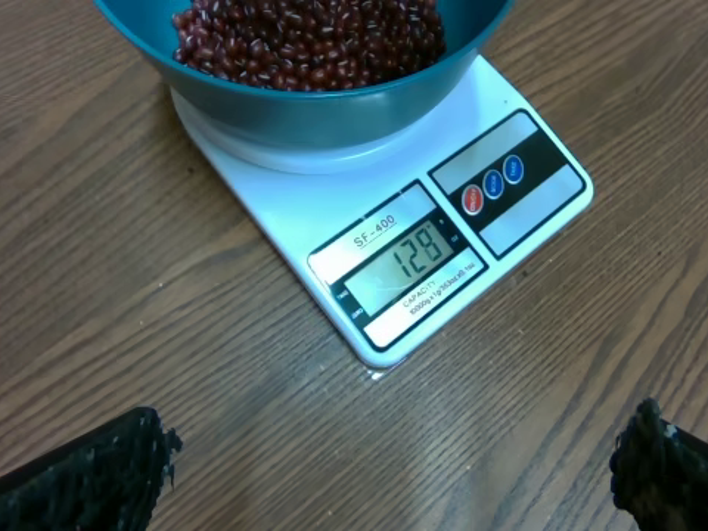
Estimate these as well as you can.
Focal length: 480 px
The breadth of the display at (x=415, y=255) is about 2.1 cm.
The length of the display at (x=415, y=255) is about 5.1 cm.
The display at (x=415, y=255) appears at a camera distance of 22.6 cm.
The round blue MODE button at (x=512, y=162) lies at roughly 24.6 cm from the camera.
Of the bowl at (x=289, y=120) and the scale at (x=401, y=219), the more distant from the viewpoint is the scale.
